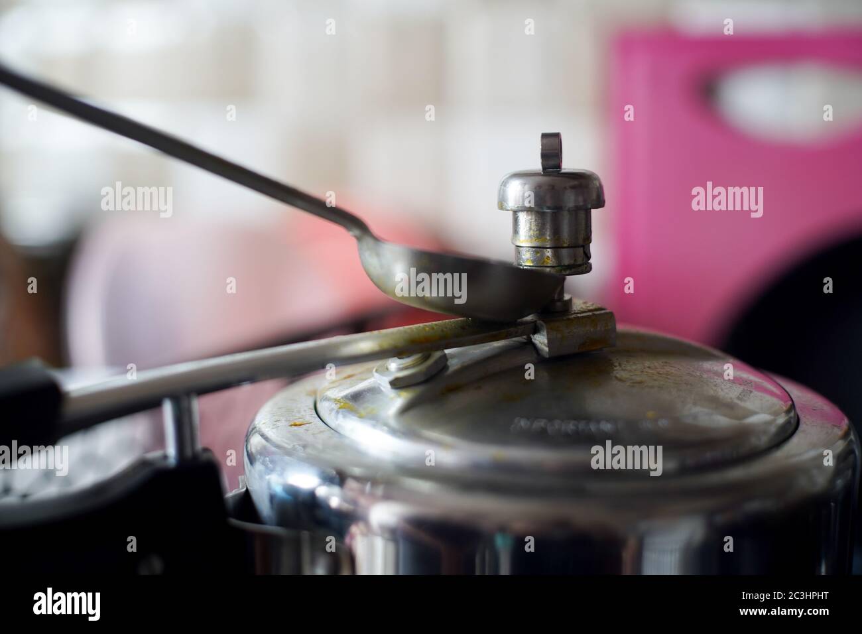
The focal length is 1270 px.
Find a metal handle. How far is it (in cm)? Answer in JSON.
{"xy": [270, 366], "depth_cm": 34.1}
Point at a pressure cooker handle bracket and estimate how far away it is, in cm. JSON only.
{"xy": [575, 330], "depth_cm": 38.0}
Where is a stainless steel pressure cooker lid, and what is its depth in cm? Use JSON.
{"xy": [559, 406], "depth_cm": 34.9}
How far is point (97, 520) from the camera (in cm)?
32.4
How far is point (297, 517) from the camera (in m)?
0.35
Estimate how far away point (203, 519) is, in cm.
33.5
